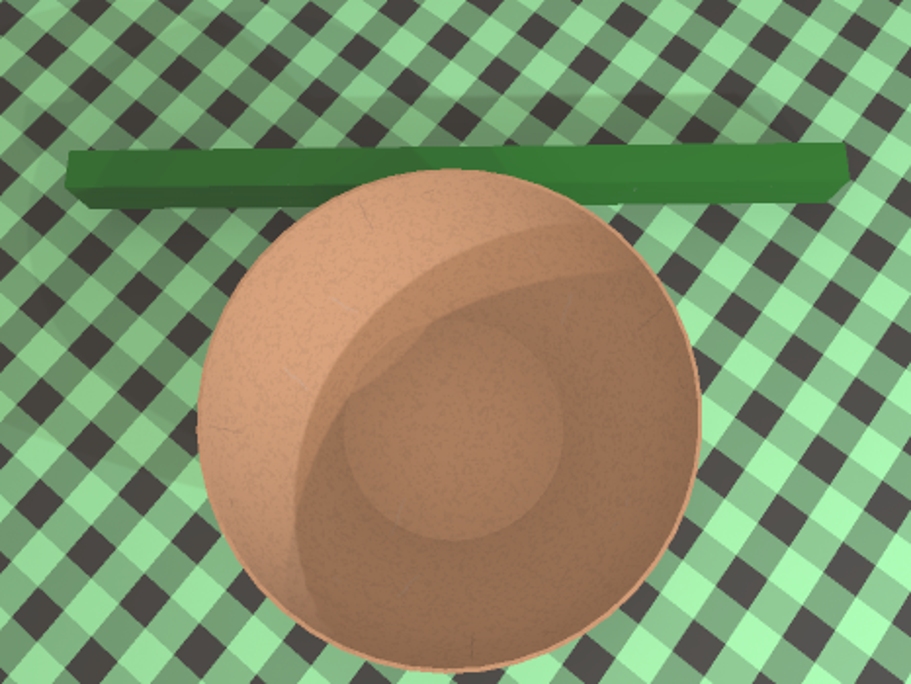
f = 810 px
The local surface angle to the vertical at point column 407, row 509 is 90 degrees.
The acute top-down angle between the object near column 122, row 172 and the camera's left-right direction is 0 degrees.
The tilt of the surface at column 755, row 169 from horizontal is 0 degrees.
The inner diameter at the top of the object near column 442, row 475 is 12.2 cm.
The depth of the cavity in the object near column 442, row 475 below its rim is 5.1 cm.
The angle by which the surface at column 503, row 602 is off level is 60 degrees.
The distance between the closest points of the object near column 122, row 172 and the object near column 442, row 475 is 2.5 cm.
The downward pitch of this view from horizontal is 77 degrees.
